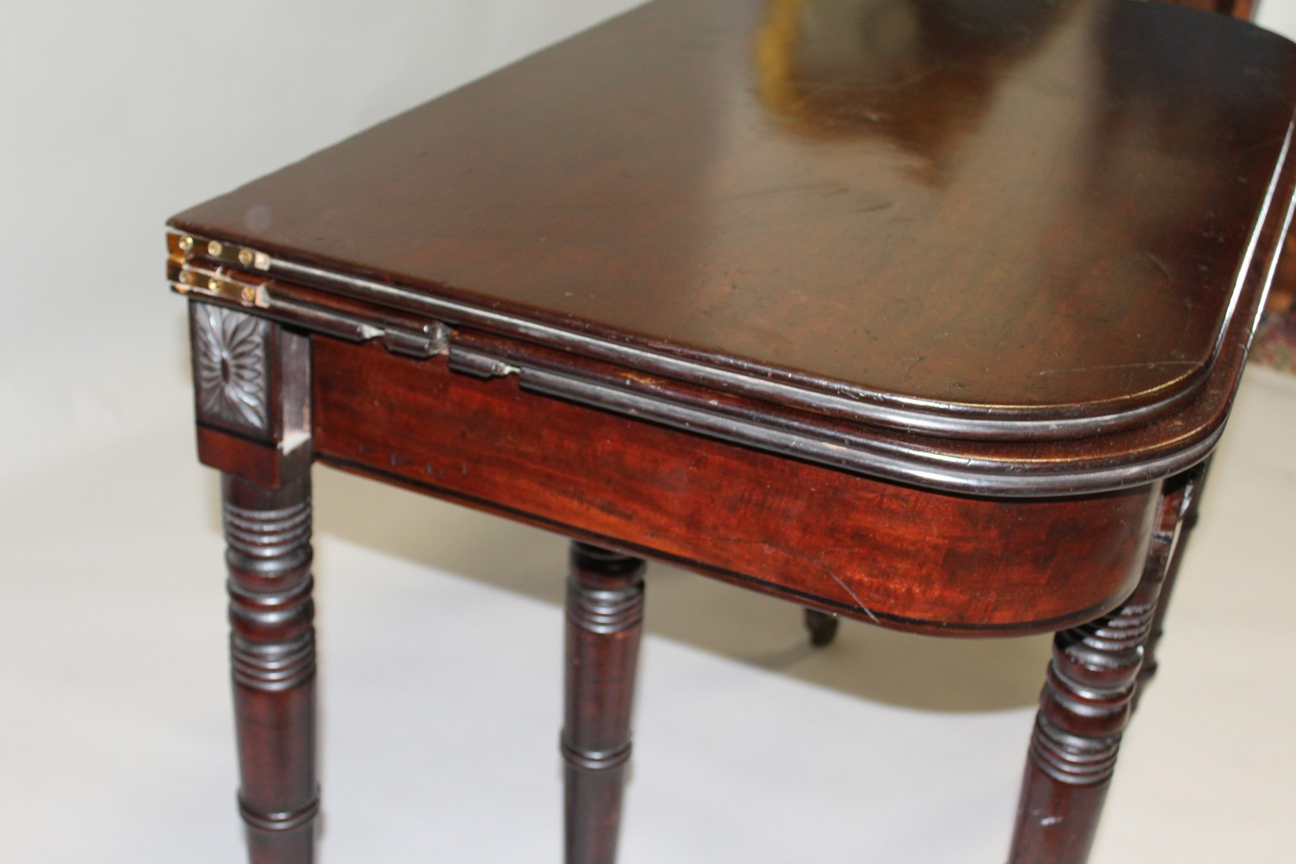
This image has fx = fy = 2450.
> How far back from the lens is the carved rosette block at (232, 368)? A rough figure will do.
1.3 m
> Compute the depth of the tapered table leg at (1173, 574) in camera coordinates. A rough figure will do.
1.8 m
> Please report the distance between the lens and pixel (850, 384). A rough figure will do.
1.2 m
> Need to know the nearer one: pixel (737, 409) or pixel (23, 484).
pixel (737, 409)
